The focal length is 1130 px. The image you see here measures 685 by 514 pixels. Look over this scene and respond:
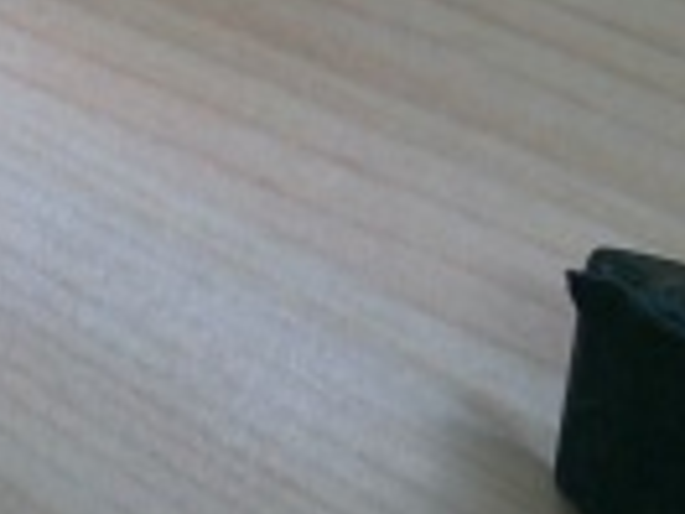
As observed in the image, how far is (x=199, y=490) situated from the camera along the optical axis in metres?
0.11

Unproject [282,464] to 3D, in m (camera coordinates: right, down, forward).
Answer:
(-0.006, 0.020, 0.110)

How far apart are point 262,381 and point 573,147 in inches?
1.82

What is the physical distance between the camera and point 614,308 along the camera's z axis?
3.57 inches

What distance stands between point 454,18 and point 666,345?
6.5cm

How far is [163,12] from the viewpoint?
0.432 ft

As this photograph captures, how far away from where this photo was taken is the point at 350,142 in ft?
0.42

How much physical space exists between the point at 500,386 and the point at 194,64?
48 millimetres

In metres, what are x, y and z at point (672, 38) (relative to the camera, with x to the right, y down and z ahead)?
(0.037, -0.026, 0.146)

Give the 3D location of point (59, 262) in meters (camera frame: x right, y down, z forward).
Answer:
(-0.029, 0.001, 0.114)

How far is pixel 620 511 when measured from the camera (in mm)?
92

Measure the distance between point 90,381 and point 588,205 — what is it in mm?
58

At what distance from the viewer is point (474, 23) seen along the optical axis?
0.461ft

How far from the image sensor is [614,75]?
0.14 meters

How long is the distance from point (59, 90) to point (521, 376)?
57 mm

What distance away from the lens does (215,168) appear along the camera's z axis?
123mm

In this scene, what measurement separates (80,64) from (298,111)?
0.03 metres

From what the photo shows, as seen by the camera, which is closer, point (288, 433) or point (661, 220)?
point (288, 433)

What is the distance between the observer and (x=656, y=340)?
0.09 metres
